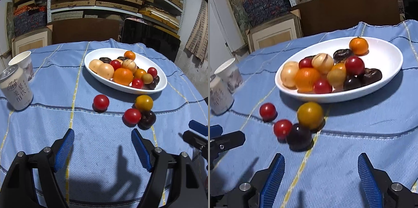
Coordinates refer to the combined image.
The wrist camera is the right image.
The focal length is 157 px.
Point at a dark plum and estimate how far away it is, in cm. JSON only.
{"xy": [299, 136], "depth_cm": 18.7}
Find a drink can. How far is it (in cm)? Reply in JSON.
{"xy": [218, 93], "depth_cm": 30.8}
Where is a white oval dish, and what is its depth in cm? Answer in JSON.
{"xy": [394, 55], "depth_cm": 26.8}
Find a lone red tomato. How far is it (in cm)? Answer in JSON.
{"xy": [267, 110], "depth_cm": 24.9}
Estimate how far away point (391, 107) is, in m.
0.210
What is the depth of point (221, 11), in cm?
105.4
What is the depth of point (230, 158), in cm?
22.4
